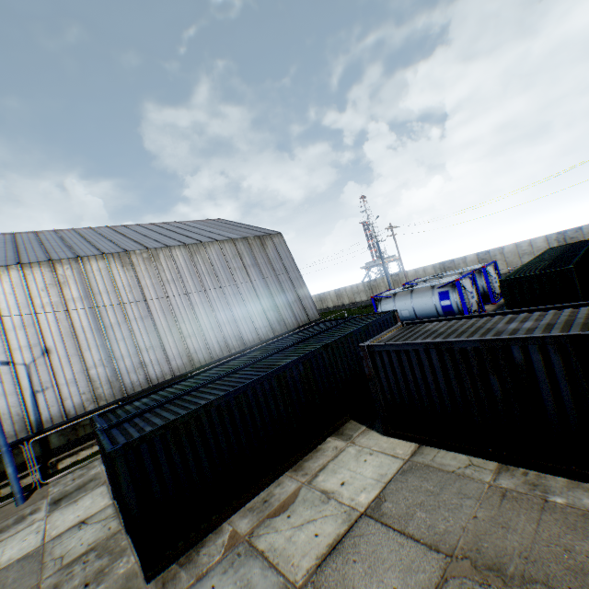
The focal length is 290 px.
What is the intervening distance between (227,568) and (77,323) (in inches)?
673

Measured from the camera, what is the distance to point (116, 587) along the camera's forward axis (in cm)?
659

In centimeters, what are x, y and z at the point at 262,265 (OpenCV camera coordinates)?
(-296, -271, 2748)

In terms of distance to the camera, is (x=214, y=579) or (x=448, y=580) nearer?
(x=448, y=580)

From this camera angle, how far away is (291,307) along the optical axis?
27344 mm

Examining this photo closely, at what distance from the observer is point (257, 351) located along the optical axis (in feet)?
48.0

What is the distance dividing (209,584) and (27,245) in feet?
85.6

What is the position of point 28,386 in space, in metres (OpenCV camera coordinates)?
(-14.13, 4.92, 15.67)

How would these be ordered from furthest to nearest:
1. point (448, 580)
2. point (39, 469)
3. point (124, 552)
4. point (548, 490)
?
point (39, 469)
point (124, 552)
point (548, 490)
point (448, 580)

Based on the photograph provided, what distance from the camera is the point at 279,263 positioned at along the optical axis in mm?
28688

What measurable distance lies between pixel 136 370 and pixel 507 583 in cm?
1939

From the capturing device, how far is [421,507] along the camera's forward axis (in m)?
6.32

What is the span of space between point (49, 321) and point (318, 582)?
19.3m

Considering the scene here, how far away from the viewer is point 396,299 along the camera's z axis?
2280 cm

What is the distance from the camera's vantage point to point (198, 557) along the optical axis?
22.2 feet

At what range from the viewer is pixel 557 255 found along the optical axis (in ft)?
56.1

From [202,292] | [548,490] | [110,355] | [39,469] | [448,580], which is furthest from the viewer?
[202,292]

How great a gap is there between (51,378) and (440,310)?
24103mm

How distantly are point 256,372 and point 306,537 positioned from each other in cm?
496

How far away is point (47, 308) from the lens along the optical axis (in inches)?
686

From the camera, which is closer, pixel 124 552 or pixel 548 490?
pixel 548 490

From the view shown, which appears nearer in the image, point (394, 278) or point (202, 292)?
point (202, 292)

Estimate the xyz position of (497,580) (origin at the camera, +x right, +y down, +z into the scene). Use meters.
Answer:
(3.17, 4.46, 4.60)
